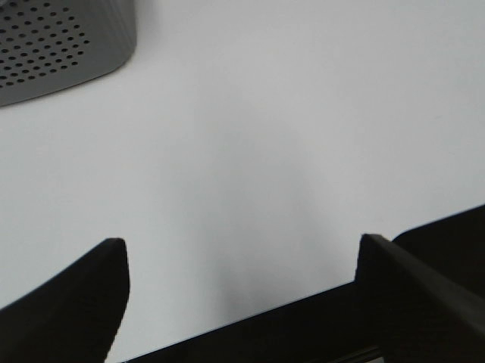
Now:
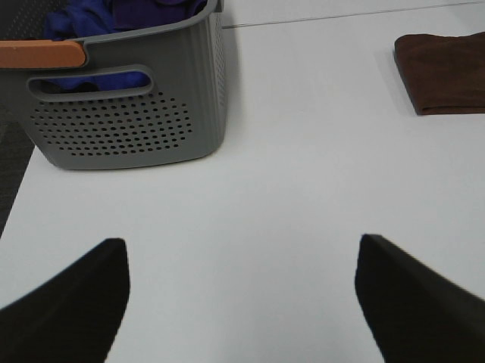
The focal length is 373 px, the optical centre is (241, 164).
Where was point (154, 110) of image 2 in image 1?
[27, 23]
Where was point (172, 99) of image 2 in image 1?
[46, 4]
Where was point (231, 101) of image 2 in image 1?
out of view
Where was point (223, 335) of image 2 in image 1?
[180, 272]
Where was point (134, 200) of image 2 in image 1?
[42, 140]
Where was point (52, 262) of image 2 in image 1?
out of view
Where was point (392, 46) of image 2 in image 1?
out of view
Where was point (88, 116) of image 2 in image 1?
out of view
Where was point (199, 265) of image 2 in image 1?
[139, 203]
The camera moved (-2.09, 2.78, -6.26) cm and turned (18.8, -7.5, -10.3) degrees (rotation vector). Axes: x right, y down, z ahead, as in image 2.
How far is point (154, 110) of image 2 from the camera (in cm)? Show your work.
Same point in image 1: (27, 23)
Lens distortion: small
With the camera's turn undone = (27, 23) rotated by (-18.8, 7.5, 10.3) degrees = (115, 128)
Parallax in x = 115 - 154 = -39 px
Pixels from centre = 115 - 241 = -126 px
Depth = (focal length * move right - pixels from centre * move ahead) / parallax = (373 * (-2.09) - (-126) * (-6.26)) / (-39) = (-779.57 - 788.76) / (-39) = -1568.33 / (-39) = 40.2 cm
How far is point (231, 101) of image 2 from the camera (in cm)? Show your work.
Same point in image 1: out of view, so can't triangulate
Depth ~ 55.8 cm
